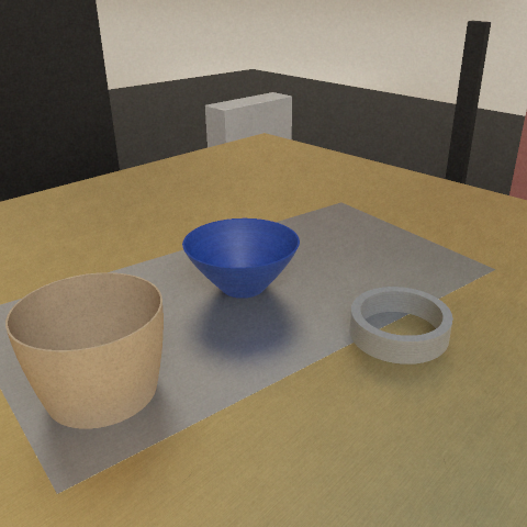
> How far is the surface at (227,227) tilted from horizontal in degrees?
63
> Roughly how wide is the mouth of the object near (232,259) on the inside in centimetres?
11.4
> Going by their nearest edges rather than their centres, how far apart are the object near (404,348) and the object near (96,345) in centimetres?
16.8
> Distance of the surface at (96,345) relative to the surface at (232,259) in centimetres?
18.5
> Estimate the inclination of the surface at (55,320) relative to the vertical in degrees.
8
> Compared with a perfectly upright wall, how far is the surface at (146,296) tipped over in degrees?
4
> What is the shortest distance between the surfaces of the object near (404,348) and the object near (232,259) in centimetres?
7.6
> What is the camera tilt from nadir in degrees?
62
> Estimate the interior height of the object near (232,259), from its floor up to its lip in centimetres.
5.1
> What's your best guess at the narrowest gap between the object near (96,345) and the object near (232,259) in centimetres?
8.1
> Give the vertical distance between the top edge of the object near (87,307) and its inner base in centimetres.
7.1
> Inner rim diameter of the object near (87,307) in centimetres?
10.4
